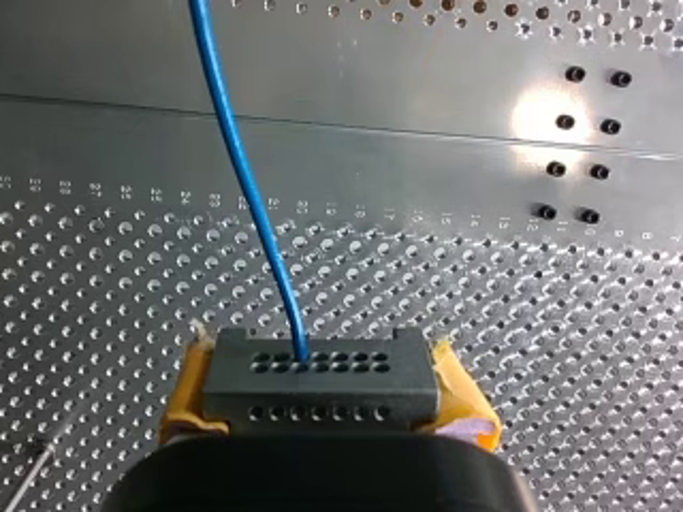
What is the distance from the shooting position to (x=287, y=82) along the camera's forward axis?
415 mm

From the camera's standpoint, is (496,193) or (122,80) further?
(496,193)

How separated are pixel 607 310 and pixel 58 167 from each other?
39.5 centimetres

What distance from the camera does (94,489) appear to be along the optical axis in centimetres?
49.2

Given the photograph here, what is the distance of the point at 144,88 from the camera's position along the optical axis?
41.1cm

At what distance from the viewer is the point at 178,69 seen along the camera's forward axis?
40.9 cm

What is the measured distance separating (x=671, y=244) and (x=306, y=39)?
0.942ft

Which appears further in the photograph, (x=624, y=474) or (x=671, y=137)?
(x=624, y=474)

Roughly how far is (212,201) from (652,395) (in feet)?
1.170

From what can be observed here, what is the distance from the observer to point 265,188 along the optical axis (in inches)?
17.08

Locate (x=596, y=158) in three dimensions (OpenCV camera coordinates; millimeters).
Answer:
(170, -65, 441)

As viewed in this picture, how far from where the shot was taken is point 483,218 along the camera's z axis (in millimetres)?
448

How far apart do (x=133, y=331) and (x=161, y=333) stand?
0.065ft

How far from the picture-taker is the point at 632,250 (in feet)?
1.514

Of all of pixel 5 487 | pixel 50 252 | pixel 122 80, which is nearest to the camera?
pixel 122 80

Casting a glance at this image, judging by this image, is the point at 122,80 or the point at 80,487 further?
the point at 80,487

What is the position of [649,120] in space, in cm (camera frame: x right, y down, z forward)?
(20.2, -8.9, 43.6)

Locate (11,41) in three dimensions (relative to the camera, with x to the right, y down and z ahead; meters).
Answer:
(-0.207, -0.134, 0.399)

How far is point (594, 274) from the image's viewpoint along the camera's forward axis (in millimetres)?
465

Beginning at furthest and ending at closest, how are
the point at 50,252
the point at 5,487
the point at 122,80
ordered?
the point at 5,487 > the point at 50,252 > the point at 122,80

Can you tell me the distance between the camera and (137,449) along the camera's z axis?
1.594 feet

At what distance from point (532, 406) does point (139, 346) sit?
29.7 cm
